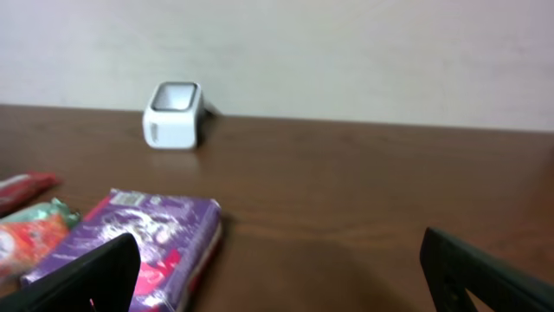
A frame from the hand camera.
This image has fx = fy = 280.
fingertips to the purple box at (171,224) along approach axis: 13 centimetres
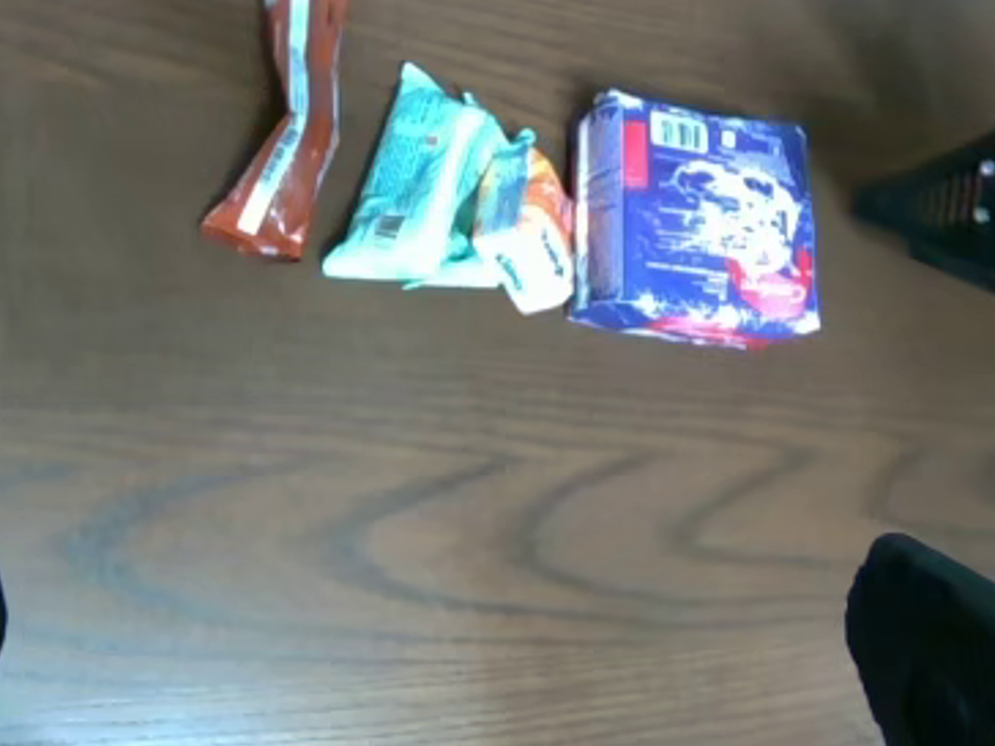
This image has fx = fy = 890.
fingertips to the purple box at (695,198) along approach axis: 36 centimetres
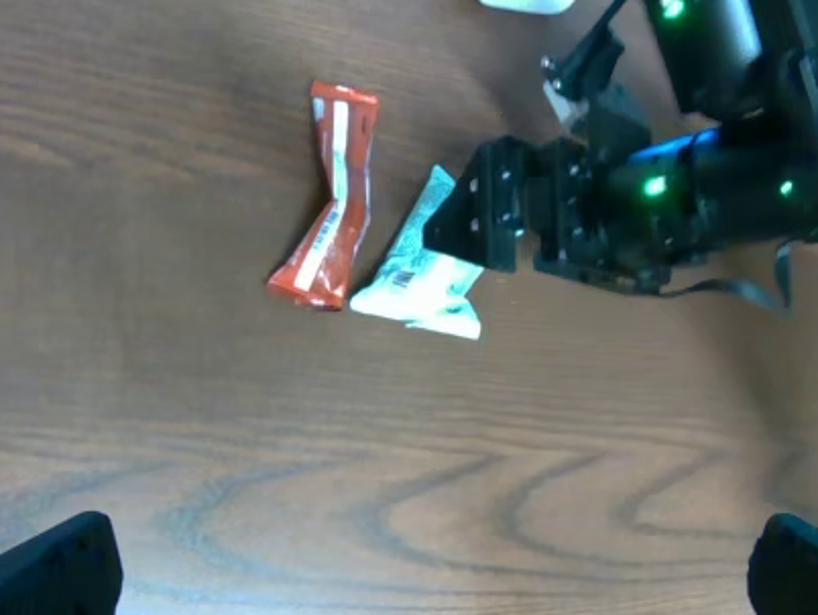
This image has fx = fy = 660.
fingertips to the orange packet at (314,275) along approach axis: 33 centimetres
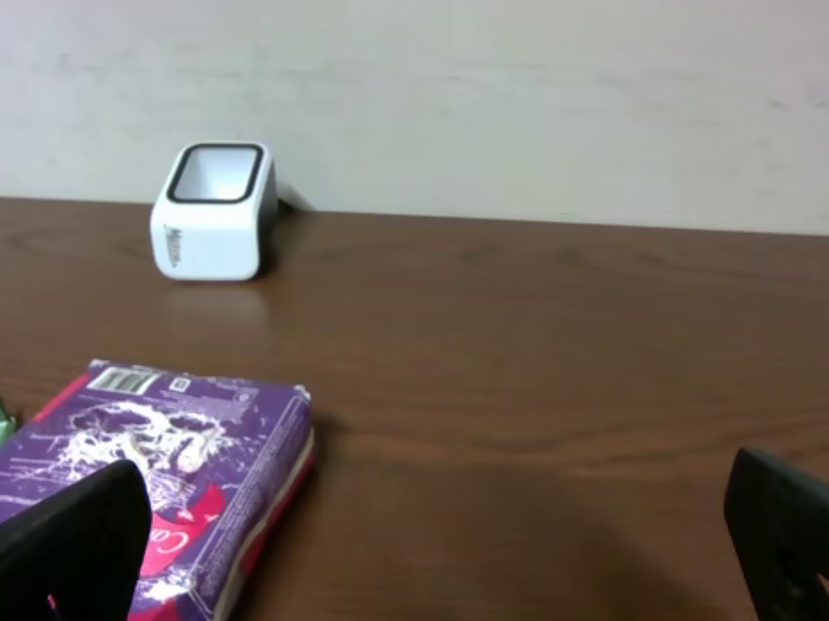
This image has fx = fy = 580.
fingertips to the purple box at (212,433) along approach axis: 13 centimetres
